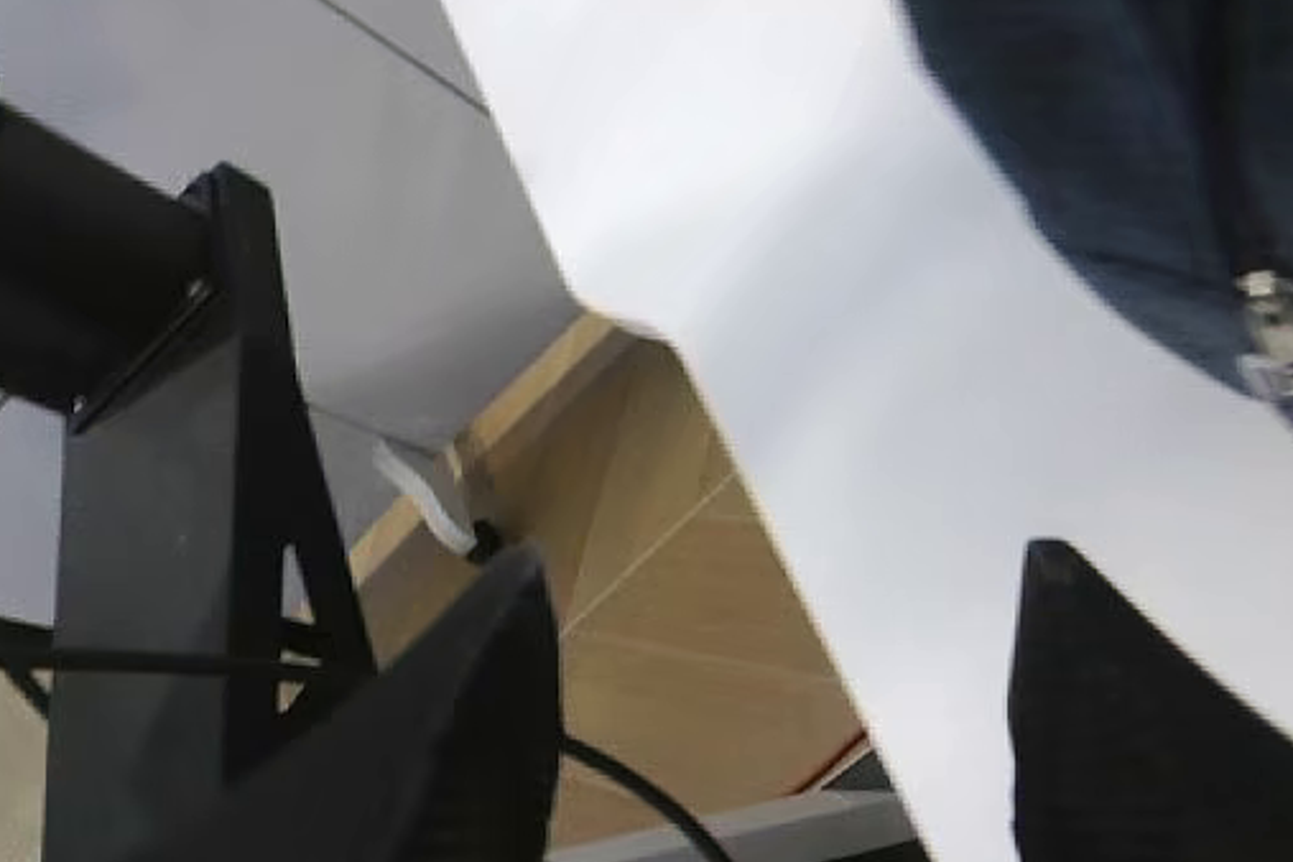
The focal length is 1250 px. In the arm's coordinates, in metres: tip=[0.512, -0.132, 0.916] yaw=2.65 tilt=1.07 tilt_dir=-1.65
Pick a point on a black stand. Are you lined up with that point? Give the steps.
Black stand: pixel (197, 442)
Where the gripper would land if lowered straight down: (1259, 828)
Gap right in the image ≈ -0.367 m
Gap up in the image ≈ 0.177 m
Image right, in the arm's axes = (cos(yaw), sin(yaw)) = (cos(2.65), sin(2.65)) = (-0.882, 0.472)
Image up, in the arm's axes = (-sin(yaw), cos(yaw)) = (-0.472, -0.882)
Move = gap right · image right + gap up · image up = -0.367 · (-0.882, 0.472) + 0.177 · (-0.472, -0.882) = (0.240, -0.329) m
Target = tip + move = (0.512, -0.132) + (0.240, -0.329) = (0.752, -0.461) m
Distance to move = √(0.240² + (-0.329)²) = 0.407 m
Lined up (within 0.02 m)? 0.407 ≥ 0.02, so no
